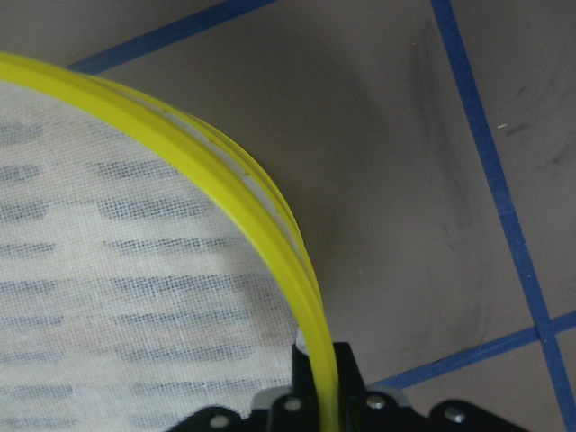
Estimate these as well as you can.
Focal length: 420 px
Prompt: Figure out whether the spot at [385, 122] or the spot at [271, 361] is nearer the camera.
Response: the spot at [271, 361]

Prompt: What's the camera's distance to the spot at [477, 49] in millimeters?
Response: 229 millimeters

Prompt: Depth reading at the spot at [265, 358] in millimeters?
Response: 156 millimeters

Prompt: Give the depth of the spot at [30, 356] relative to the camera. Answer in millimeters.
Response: 159 millimeters

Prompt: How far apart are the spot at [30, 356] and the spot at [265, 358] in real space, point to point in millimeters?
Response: 91 millimeters

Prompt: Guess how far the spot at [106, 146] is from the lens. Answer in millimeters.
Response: 143 millimeters

